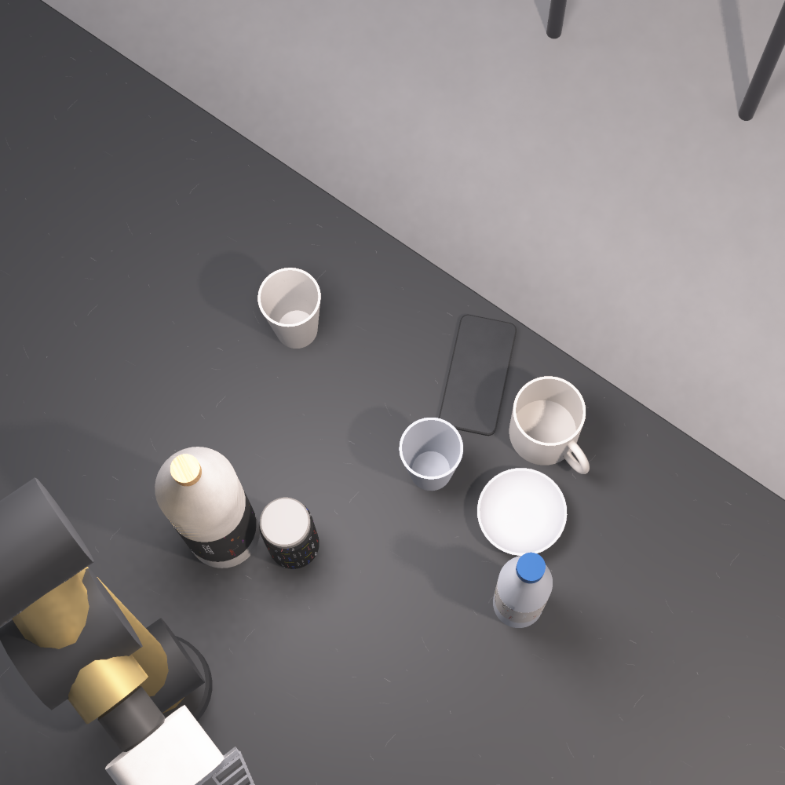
How far back from the lens is the spot at pixel (137, 756)? (Unit: meters) Format: JSON Answer: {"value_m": 1.34}
depth of the bowl located at (522, 511)
(Unit: meters) Format: JSON Answer: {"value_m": 1.84}
Quick one: depth of the spot at pixel (167, 148)? (Unit: meters) Format: JSON Answer: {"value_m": 2.00}
How much is the distance from the bottle located at (207, 506) to the jar located at (289, 533)? (Unit: meters) Format: JSON Answer: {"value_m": 0.15}
Tell me if the bottle located at (207, 506) is beyond 0.7 m from the camera. Format: JSON Answer: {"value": true}
